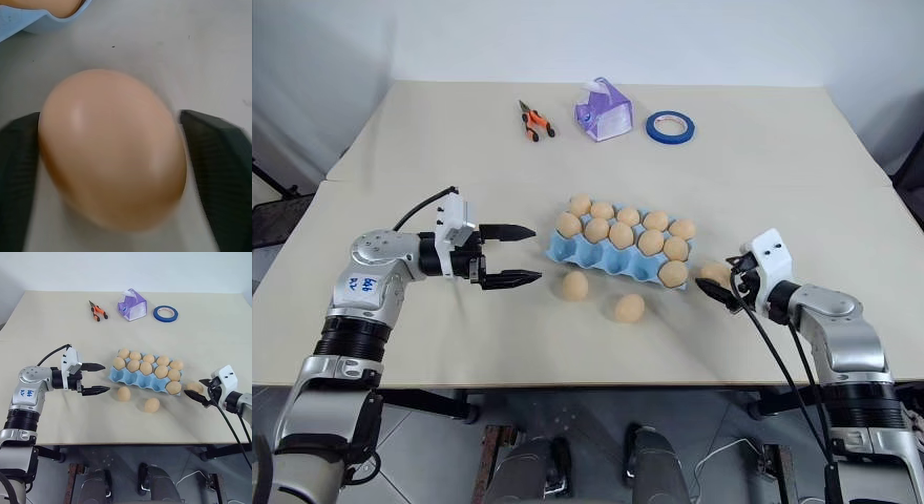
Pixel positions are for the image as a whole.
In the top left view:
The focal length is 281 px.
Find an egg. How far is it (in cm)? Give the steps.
Location: (112, 145)
Edges: (112, 71), (112, 228)
Size in the image = 228 - 71 = 157 px
Real size ≈ 4.6 cm
Depth = focal length · real size / size in the image = 281 · 4.6 / 157 = 8.2 cm
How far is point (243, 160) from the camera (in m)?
0.065
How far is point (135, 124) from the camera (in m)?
0.079
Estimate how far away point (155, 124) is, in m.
0.082
